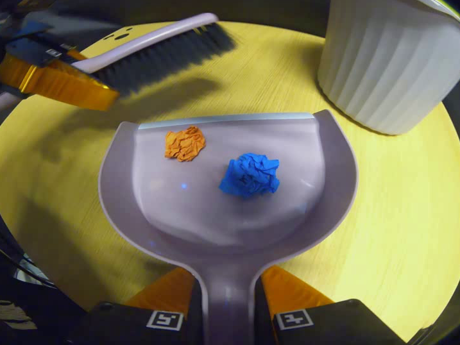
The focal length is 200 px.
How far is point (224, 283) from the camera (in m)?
0.105
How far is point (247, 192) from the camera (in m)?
0.170
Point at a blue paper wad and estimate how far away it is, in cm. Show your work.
Location: (250, 175)
Edges: (226, 168), (279, 183)
Apparent span = √((279 − 226)² + (183 − 168)²) = 55 px
Actual span ≈ 4.7 cm
Distance from the camera = focal length × actual span / apparent span = 200 × 4.7 / 55 = 17.1 cm
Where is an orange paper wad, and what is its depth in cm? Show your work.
Location: (185, 143)
Edges: (165, 143), (205, 143)
Apparent span = 205 − 165 = 40 px
Actual span ≈ 4.0 cm
Distance from the camera = focal length × actual span / apparent span = 200 × 4.0 / 40 = 20.0 cm
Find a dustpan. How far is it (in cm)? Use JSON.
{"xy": [188, 214], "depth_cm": 17.2}
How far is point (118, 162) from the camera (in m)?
0.174
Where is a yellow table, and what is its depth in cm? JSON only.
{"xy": [390, 244], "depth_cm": 13.8}
